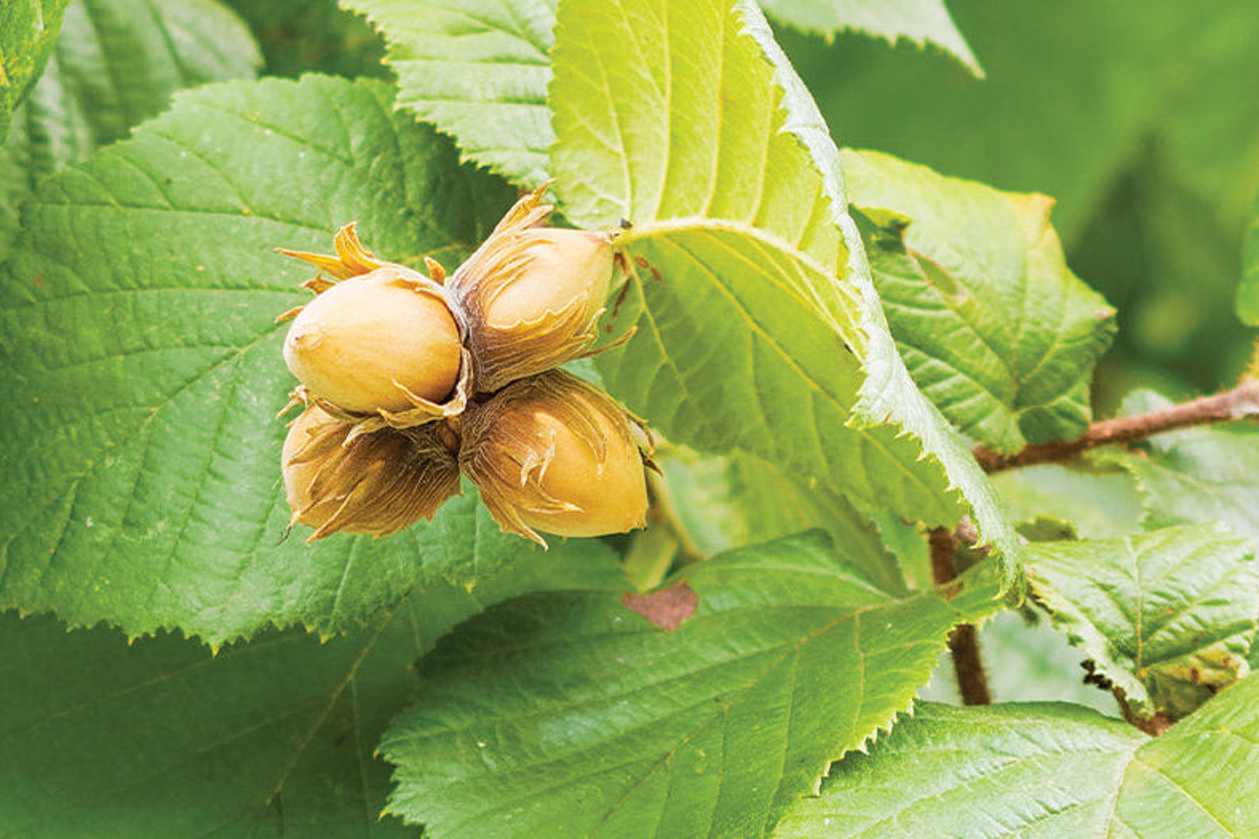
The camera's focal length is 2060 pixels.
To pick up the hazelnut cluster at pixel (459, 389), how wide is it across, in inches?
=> 1.3 in
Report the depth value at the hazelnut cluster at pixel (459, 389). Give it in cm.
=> 20.9 cm
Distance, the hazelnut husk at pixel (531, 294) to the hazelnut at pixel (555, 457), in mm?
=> 17 mm
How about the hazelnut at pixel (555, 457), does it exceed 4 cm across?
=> no
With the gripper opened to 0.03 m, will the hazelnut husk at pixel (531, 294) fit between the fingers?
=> yes
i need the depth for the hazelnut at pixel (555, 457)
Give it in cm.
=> 21.1 cm
